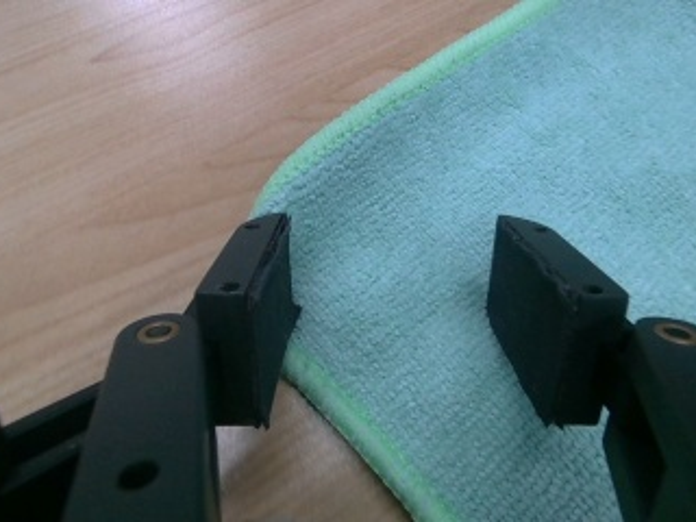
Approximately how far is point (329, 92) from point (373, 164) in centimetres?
4.0

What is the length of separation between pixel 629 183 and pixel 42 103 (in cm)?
16.1

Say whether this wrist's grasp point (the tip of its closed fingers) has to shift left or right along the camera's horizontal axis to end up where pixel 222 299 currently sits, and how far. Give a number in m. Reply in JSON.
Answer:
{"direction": "left", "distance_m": 0.027}

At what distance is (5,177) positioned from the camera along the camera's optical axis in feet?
0.411

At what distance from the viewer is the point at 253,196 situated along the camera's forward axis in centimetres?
12.2

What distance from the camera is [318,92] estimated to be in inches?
5.49

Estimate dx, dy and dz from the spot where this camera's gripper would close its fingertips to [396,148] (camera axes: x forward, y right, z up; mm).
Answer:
(9, 4, 23)

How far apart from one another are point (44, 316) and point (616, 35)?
0.184m

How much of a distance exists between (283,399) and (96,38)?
129 mm

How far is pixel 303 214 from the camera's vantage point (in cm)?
10.4

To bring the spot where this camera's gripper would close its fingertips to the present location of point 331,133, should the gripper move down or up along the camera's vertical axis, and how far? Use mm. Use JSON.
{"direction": "up", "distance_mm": 26}

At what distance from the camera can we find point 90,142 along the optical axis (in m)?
0.131

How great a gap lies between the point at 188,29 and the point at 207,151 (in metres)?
0.051

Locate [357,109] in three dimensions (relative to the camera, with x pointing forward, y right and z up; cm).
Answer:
(11.9, 0.3, 3.8)

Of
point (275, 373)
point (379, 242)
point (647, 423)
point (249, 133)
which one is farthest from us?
point (249, 133)

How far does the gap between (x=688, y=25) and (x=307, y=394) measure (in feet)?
0.560

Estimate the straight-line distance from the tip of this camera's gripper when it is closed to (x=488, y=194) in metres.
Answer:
0.028

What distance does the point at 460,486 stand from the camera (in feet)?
0.271

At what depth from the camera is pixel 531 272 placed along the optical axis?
0.080 meters

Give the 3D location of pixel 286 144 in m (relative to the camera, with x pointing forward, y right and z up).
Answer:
(0.131, -0.017, 0.032)

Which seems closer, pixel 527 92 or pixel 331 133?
pixel 331 133

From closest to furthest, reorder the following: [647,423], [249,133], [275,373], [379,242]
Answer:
[647,423]
[275,373]
[379,242]
[249,133]

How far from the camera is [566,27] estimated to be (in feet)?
0.494

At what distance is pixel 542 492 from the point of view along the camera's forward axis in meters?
0.082

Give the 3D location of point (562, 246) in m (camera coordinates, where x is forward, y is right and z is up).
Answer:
(0.083, 0.038, 0.003)

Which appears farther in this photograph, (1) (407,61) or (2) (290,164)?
(1) (407,61)
